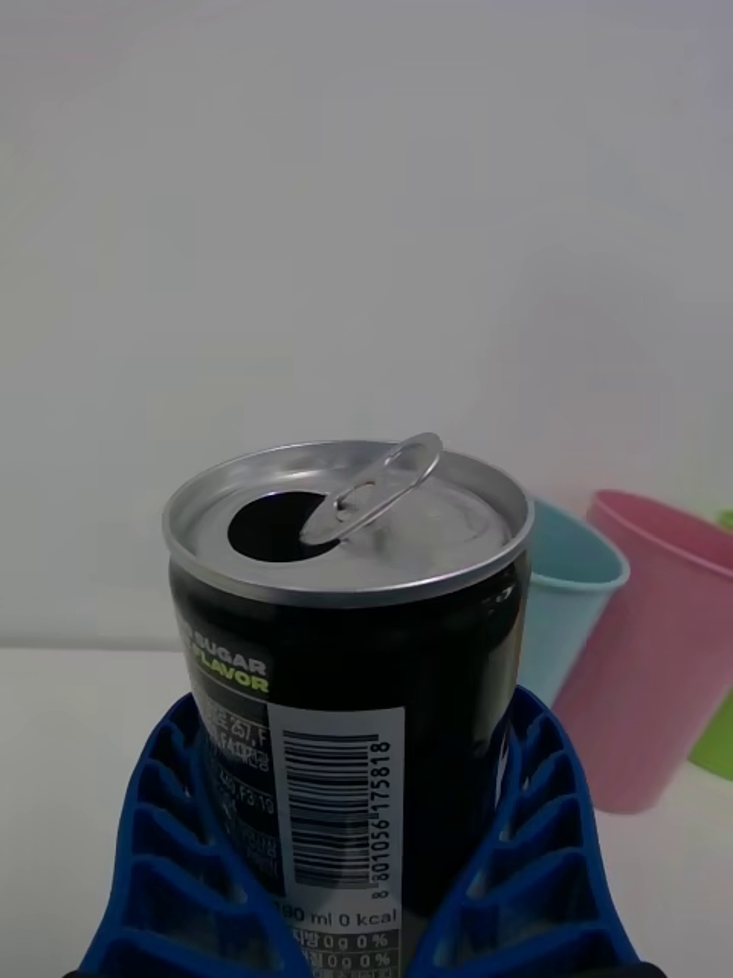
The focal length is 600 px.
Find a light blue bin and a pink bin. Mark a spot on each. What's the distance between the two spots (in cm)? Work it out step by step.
Light blue bin: at (553, 639), depth ~ 30.5 cm
Pink bin: at (665, 653), depth ~ 43.6 cm
Difference in the image plane ~ 13.1 cm
Depth difference = 43.6 - 30.5 = 13.1 cm
Straight-line distance = sqrt(difference in the image plane**2 + depth difference**2) = sqrt(13.1**2 + 13.1**2) = 18.5 cm
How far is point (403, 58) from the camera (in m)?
0.392
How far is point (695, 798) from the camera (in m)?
0.530
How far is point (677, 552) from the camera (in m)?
0.414
